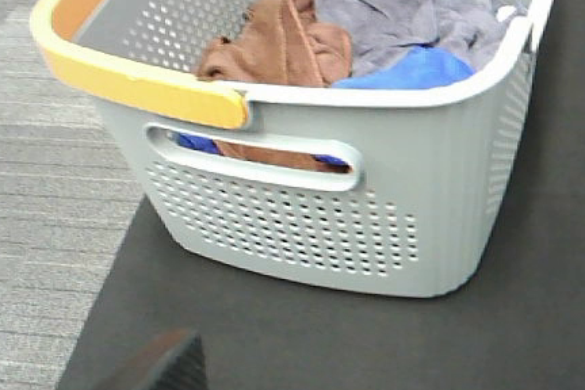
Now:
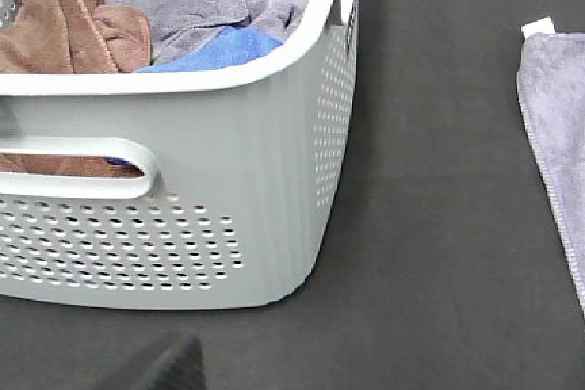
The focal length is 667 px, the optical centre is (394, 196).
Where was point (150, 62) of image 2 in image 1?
[349, 75]
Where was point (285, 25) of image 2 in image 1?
[469, 46]
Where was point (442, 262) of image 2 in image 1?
out of view
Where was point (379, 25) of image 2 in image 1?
[556, 47]
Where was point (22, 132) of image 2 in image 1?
[265, 130]
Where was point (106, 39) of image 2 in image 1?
[315, 53]
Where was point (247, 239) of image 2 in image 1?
[424, 236]
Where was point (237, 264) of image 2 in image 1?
[412, 257]
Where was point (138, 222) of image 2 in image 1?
[338, 212]
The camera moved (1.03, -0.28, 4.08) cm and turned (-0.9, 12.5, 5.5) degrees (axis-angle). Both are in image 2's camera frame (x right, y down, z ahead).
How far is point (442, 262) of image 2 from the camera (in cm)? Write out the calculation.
Same point in image 1: out of view, so can't triangulate
Depth ≈ 43.0 cm
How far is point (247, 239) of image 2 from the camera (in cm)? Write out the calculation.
Same point in image 1: (424, 236)
Lens distortion: small
Corrected for the turn = (424, 236) rotated by (0.9, -12.5, -5.5) degrees = (281, 230)
Shift in x = 281 - 247 = 34 px
Pixels from centre = 281 - 394 = -113 px
Depth = (focal length × move right - pixels from centre × move ahead) / shift = (667 × 1.03 - (-113) × 4.08) / 34 = (687.01 - (-461.04)) / 34 = 1148.05 / 34 = 33.8 cm
